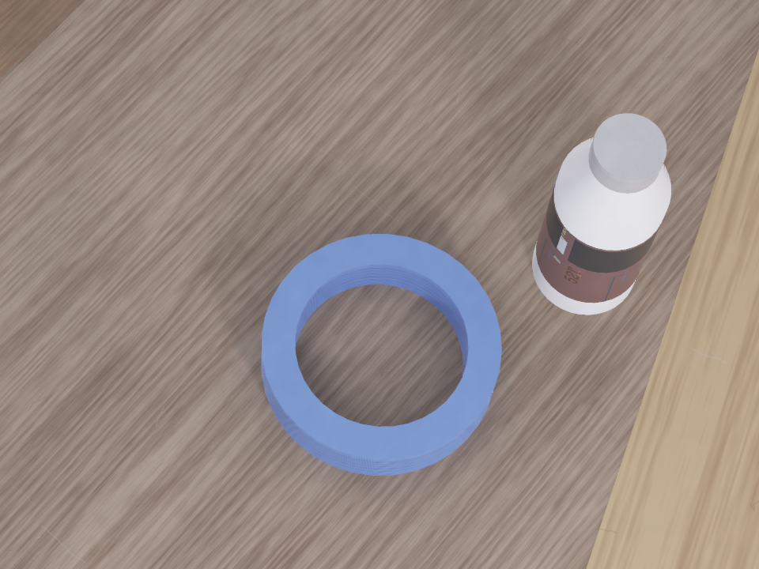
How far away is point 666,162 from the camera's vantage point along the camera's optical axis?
3.301ft

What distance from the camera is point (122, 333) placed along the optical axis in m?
0.96

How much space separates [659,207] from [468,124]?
14.3 centimetres

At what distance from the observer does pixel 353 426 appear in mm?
923

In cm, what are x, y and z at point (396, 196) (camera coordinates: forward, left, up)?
(99.1, -0.8, 4.1)

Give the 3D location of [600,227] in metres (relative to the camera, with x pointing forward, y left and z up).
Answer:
(0.891, -0.092, 0.024)

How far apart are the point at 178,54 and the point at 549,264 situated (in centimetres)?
20.8

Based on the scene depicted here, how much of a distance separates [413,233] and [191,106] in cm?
12.1

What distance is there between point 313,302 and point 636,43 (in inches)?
8.28

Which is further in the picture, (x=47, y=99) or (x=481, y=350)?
(x=47, y=99)

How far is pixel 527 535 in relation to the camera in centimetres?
93.4

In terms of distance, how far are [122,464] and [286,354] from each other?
3.40 inches

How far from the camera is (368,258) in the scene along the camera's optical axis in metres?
0.95

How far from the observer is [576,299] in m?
0.96

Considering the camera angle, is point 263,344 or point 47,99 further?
point 47,99

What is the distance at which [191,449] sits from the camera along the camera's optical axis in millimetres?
940

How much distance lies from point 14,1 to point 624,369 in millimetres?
1164

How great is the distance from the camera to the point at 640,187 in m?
0.87

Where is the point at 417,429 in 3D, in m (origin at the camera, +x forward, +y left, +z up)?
(0.924, -0.016, -0.062)

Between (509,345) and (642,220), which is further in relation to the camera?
(509,345)

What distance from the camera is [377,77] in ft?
3.33
